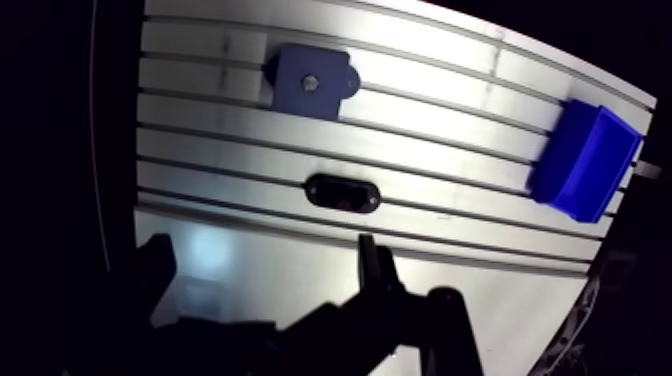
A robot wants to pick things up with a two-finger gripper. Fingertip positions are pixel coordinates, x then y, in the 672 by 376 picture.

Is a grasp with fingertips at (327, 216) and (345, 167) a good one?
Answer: Yes

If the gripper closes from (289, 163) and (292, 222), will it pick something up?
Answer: No

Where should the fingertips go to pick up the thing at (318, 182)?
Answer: [[347, 161], [348, 221]]

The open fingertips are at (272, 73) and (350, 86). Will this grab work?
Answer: Yes

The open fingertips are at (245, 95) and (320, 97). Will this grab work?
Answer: No

